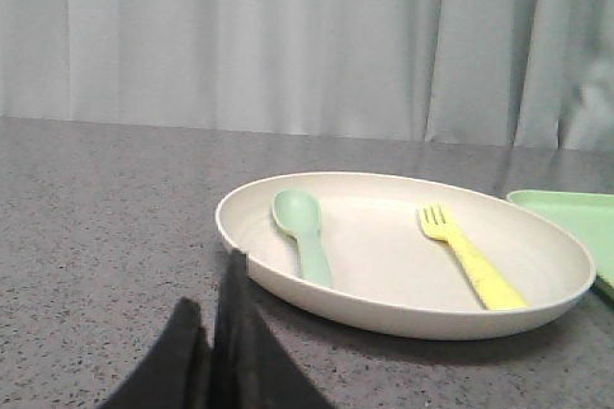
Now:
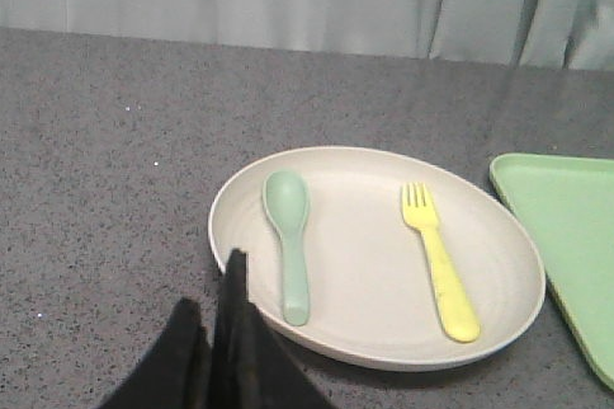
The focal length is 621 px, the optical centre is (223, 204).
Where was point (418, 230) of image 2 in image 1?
[442, 240]
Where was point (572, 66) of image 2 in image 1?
[568, 147]
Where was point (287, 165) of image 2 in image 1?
[295, 187]
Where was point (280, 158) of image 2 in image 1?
[288, 180]
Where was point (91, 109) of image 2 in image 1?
[90, 165]
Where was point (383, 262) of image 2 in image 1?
[409, 266]
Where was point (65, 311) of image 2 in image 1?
[52, 300]
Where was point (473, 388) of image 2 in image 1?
[535, 365]
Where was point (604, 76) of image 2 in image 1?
[600, 153]
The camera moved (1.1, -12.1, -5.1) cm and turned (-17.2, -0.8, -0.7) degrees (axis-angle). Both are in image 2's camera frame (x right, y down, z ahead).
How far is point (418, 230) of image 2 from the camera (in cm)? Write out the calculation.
Match in image 1: (442, 240)
Lens distortion: small
With the camera's turn undone = (442, 240) rotated by (17.2, 0.8, 0.7) degrees = (459, 53)
Parallax in y = 53 - 230 = -177 px
Pixels from centre = 53 - 204 = -151 px
Depth = (focal length * move down - pixels from centre * move ahead) / parallax = (621 * (-12.1) - (-151) * (-5.1)) / (-177) = (-7514.1 - 770.1) / (-177) = -8284.2 / (-177) = 46.8 cm
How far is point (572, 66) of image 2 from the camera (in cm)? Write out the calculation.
Match in image 1: (568, 147)
Lens distortion: small
With the camera's turn undone = (568, 147) rotated by (17.2, 0.8, 0.7) degrees = (608, -49)
Parallax in y = -49 - 66 = -115 px
Pixels from centre = -49 - 204 = -253 px
Depth = (focal length * move down - pixels from centre * move ahead) / parallax = (621 * (-12.1) - (-253) * (-5.1)) / (-115) = (-7514.1 - 1290.3) / (-115) = -8804.4 / (-115) = 76.6 cm
